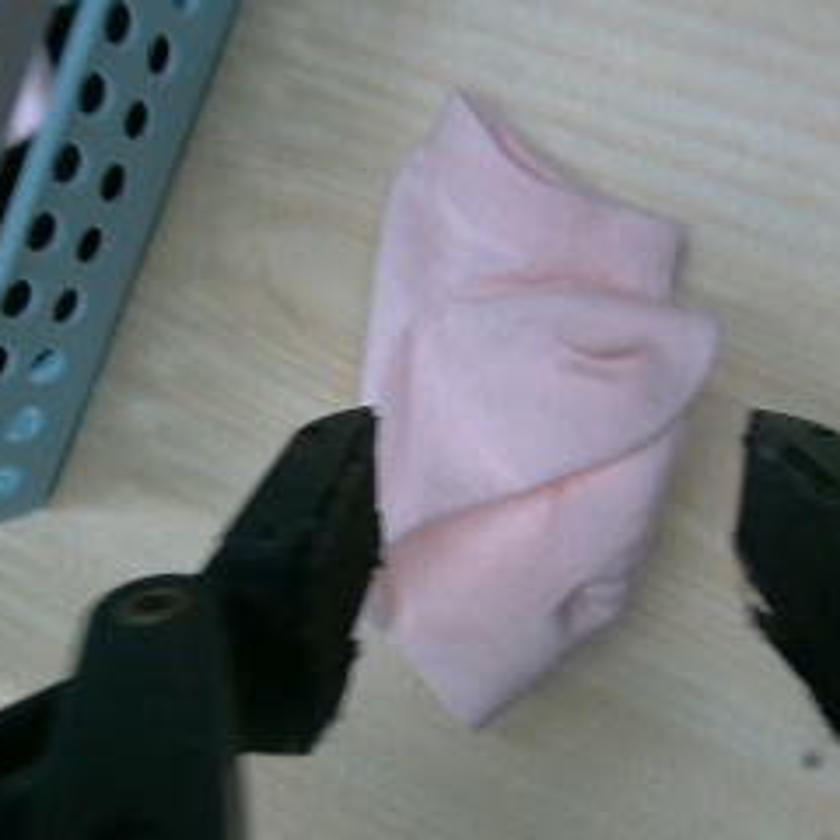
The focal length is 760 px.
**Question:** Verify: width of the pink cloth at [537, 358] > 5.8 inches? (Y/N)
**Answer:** N

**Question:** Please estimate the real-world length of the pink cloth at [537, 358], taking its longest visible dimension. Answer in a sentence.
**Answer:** I'd guess 4.5 inches.

